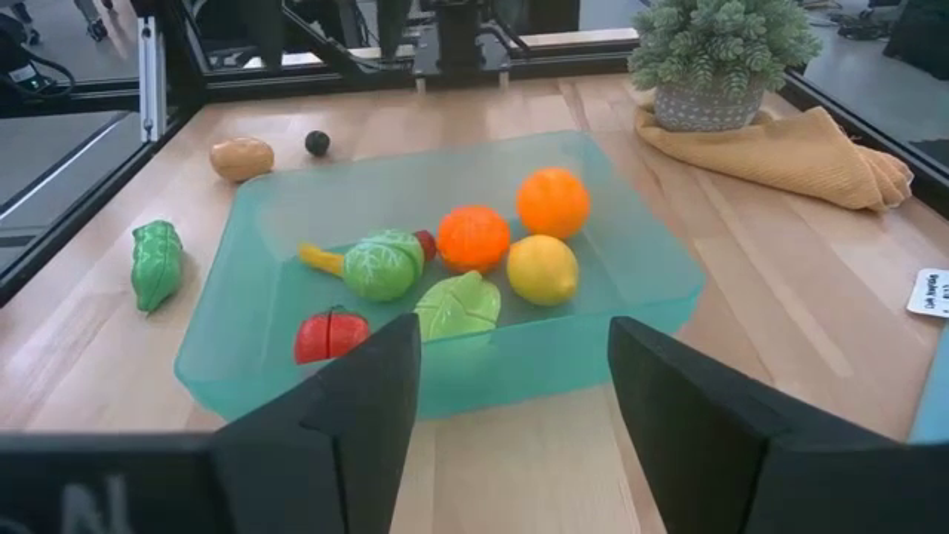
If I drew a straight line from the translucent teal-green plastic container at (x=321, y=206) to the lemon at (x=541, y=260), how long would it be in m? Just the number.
0.175
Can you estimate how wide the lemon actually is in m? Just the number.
0.044
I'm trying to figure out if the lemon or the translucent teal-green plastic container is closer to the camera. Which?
lemon
